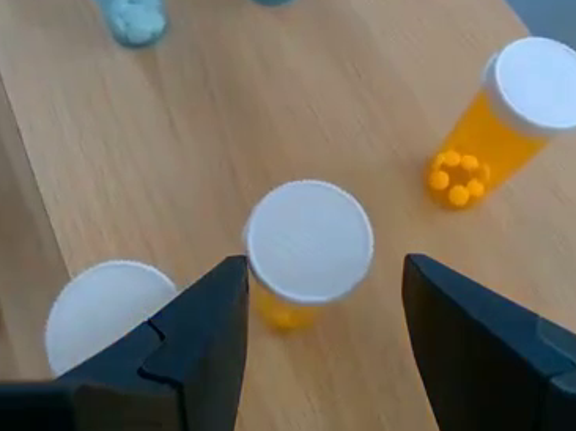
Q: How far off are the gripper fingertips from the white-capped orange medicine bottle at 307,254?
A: The distance from the fingertips to the white-capped orange medicine bottle at 307,254 is 1.2 cm.
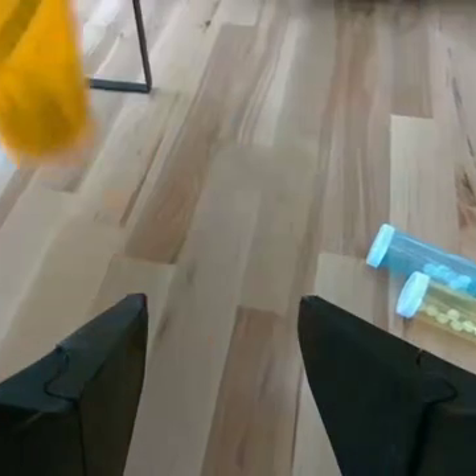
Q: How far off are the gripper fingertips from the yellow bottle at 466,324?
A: The distance from the fingertips to the yellow bottle at 466,324 is 19.3 cm.
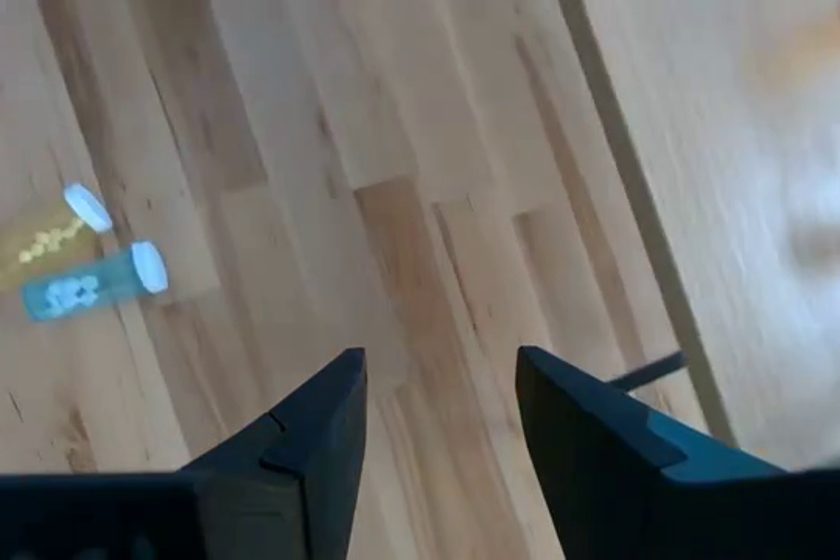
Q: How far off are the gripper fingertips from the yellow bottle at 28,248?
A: The distance from the fingertips to the yellow bottle at 28,248 is 26.2 cm.
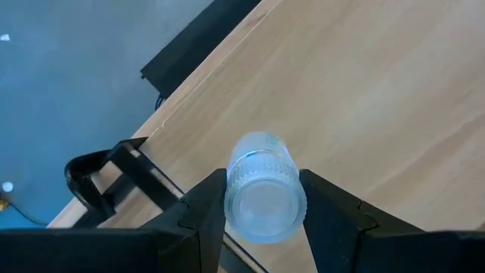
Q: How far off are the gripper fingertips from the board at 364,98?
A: The distance from the fingertips to the board at 364,98 is 9.0 cm.
